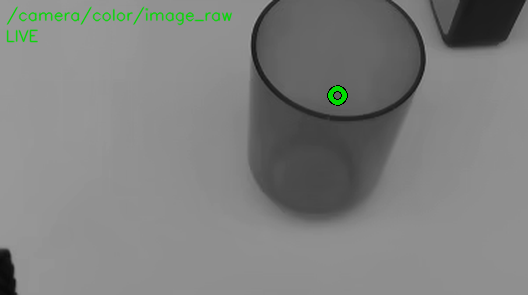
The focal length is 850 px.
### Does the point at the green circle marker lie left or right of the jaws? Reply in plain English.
Horizontally, the point at the green circle marker is offset from the gripper to the right.

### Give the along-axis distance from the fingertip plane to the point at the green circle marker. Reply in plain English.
The fingertips would draw level with the point at the green circle marker after a forward move of 261 mm.

